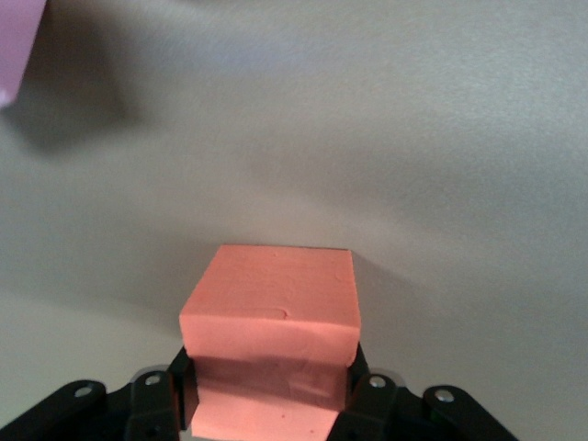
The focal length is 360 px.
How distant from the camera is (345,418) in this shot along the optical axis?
0.294ft

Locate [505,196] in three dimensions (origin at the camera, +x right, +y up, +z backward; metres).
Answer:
(0.091, 0.012, -0.154)

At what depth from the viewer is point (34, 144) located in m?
0.159

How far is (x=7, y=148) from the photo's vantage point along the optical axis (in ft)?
0.526

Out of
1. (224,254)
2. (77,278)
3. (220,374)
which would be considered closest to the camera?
(220,374)

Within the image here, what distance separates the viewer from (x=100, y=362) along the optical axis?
20.9cm

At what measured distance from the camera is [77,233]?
17.5cm

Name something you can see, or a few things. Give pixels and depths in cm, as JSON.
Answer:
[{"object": "reddish cube", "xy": [271, 317], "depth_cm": 11.6}]

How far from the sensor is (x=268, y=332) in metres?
0.116

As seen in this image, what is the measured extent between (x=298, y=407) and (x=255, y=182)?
9.2 centimetres

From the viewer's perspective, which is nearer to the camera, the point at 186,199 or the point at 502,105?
the point at 502,105

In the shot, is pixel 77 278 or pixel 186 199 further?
pixel 77 278

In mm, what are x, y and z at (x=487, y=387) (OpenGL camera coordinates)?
(107, -91, -197)

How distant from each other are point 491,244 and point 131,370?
0.208 meters

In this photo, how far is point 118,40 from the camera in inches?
5.50

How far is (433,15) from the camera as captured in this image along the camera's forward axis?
0.426 ft

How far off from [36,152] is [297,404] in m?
0.157

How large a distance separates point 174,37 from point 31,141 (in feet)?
0.270
